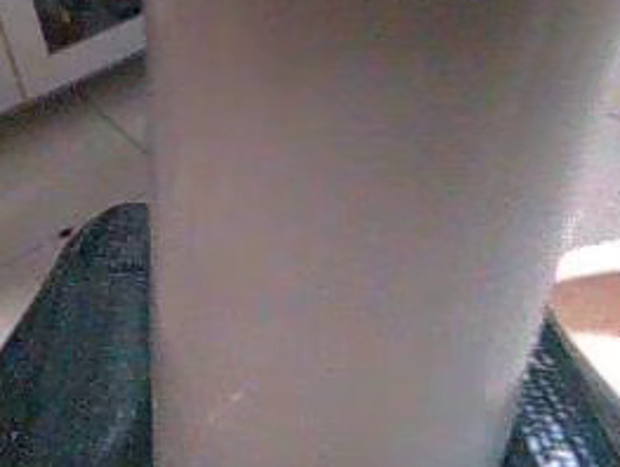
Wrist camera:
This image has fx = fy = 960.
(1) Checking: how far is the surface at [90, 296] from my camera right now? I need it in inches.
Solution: Close to 2.7 inches.
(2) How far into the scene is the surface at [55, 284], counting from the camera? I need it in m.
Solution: It's roughly 0.071 metres from the lens.
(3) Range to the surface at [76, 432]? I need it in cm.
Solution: I'd estimate 6.0 centimetres.
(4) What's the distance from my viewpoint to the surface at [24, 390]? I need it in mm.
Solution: Roughly 64 millimetres from the viewpoint.
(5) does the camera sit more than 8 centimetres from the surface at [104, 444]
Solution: no
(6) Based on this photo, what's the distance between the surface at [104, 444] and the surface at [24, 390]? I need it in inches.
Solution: roughly 0.3 inches
